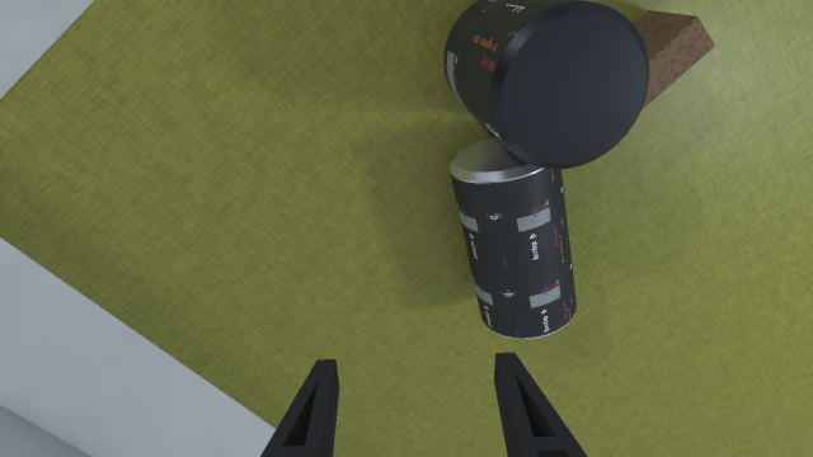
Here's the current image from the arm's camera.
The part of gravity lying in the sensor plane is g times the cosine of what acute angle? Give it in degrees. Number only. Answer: 63
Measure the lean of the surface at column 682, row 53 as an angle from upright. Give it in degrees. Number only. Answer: 90
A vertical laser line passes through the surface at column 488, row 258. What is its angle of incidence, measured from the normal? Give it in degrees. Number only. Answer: 48
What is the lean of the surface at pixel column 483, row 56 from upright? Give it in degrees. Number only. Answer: 0
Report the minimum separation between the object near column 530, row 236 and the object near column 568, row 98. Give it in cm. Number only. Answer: 1
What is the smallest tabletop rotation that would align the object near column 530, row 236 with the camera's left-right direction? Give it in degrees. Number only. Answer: 76
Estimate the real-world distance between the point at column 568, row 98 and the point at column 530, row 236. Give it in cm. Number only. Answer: 10
